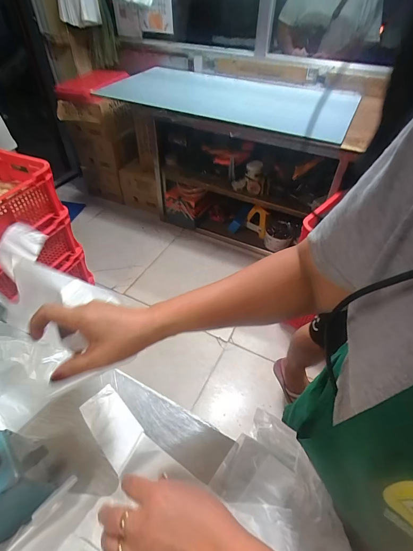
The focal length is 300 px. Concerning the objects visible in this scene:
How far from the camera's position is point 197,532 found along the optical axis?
0.862 feet

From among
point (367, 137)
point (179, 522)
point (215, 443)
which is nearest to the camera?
point (179, 522)

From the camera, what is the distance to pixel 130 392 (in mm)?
470

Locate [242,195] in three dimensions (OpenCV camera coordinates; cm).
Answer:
(17.1, -38.4, 143.1)

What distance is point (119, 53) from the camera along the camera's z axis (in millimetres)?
1560

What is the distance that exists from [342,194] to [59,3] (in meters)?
1.61

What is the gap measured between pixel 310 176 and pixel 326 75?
42.6 cm

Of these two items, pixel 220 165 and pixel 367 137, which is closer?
pixel 367 137

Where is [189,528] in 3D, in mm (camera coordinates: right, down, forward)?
(-15, 223, 264)

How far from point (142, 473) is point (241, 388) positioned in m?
0.86

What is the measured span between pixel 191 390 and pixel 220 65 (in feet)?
5.04

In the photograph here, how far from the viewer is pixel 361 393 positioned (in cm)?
25.8

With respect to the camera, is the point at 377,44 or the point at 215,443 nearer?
the point at 215,443

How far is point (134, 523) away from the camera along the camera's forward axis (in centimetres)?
27.7

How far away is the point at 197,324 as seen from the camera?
35.6 centimetres

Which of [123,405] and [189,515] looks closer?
[189,515]

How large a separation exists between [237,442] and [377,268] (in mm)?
314

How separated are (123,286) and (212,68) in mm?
1177

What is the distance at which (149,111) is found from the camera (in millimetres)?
1334

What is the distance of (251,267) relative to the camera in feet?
1.24

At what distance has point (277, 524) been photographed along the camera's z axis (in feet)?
1.14

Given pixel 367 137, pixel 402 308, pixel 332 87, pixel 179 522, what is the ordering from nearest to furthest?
pixel 402 308
pixel 179 522
pixel 367 137
pixel 332 87

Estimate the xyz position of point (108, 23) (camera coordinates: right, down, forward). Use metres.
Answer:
(-0.493, -1.260, 1.502)
